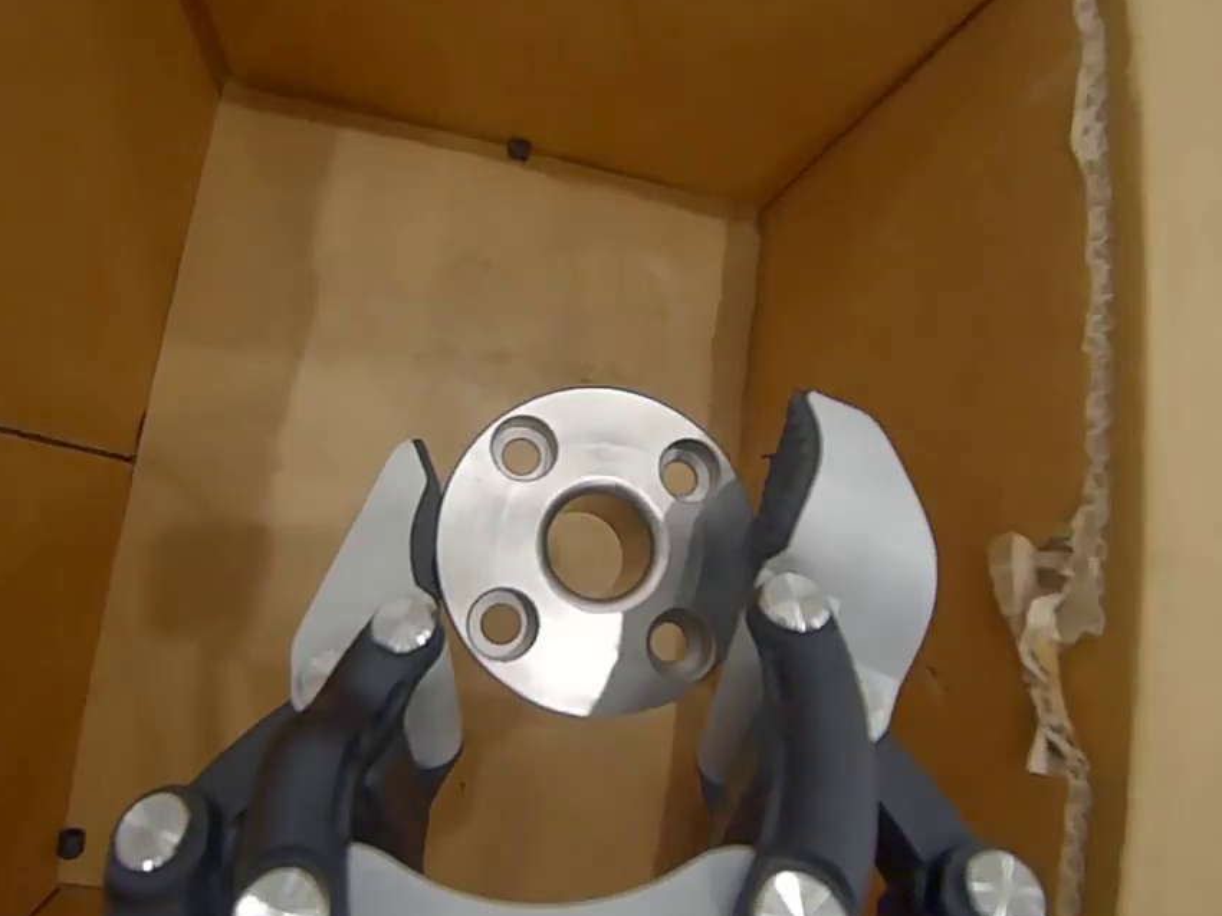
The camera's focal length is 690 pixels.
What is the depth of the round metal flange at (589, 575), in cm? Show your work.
Actual size ~ 5.5 cm
Edge pixels: (581, 715), (602, 388)
Size in pixels = sqrt((602 - 581)**2 + (715 - 388)**2) = 328 px
Depth = focal length * actual size / size in pixels = 690 * 5.5 / 328 = 11.6 cm
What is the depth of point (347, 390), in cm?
25.0
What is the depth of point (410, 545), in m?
0.103
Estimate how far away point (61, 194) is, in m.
0.163
